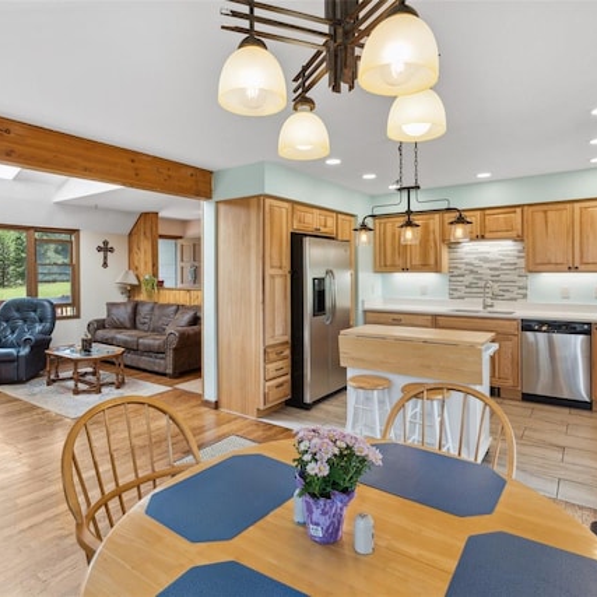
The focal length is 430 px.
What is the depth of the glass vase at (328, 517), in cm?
103.5
